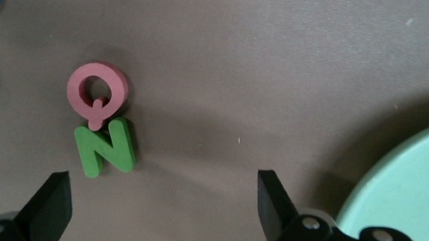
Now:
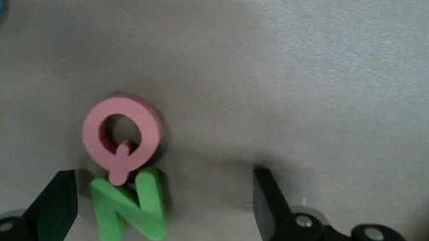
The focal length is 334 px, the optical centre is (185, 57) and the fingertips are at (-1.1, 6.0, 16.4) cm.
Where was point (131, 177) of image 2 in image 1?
[105, 124]
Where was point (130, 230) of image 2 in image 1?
[106, 164]
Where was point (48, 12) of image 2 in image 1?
out of view
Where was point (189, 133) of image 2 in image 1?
[149, 91]
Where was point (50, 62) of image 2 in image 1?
[40, 38]
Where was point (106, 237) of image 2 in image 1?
[88, 170]
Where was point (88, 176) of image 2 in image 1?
[73, 126]
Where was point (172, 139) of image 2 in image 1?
[137, 96]
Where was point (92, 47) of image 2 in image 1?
[72, 26]
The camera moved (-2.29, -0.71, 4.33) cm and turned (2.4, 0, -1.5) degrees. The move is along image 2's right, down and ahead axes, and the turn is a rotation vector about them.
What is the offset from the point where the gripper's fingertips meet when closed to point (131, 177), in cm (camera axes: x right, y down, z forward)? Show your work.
In image 1: (105, 124)
Lens distortion: small
With the camera's turn undone = (105, 124) rotated by (-2.4, 0, 1.5) degrees = (102, 137)
Shift in y = 137 - 177 = -40 px
Pixels from centre = 137 - 57 = 80 px
Depth = (focal length × move down - pixels from centre × move ahead) / shift = (334 × (-0.71) - 80 × 4.33) / (-40) = (-237.14 - 346.4) / (-40) = -583.54 / (-40) = 14.6 cm
Right of the camera = (x - centre x) × depth / focal length = (131 - 185) × 14.6 / 334 = -2.4 cm
Down from the camera = (y - centre y) × depth / focal length = (177 - 57) × 14.6 / 334 = 5.2 cm
From the fingertips = (right, down, depth) - fingertips = (-2.4, 5.2, 14.6) - (-1.1, 6.0, 16.4) = (-1.3, -0.8, -1.8) cm
Between the fingers? yes
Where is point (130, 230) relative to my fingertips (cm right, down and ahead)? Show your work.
In image 1: (106, 164)
Lens distortion: small
With the camera's turn undone = (106, 164) rotated by (-2.4, 0, 1.5) degrees = (102, 177)
Shift in y = 177 - 230 = -53 px
Pixels from centre = 177 - 57 = 120 px
Depth = (focal length × move down - pixels from centre × move ahead) / shift = (334 × (-0.71) - 120 × 4.33) / (-53) = (-237.14 - 519.6) / (-53) = -756.74 / (-53) = 14.3 cm
Right of the camera = (x - centre x) × depth / focal length = (130 - 185) × 14.3 / 334 = -2.4 cm
Down from the camera = (y - centre y) × depth / focal length = (230 - 57) × 14.3 / 334 = 7.4 cm
From the fingertips = (right, down, depth) - fingertips = (-2.4, 7.4, 14.3) - (-1.1, 6.0, 16.4) = (-1.3, 1.4, -2.1) cm
Between the fingers? maybe
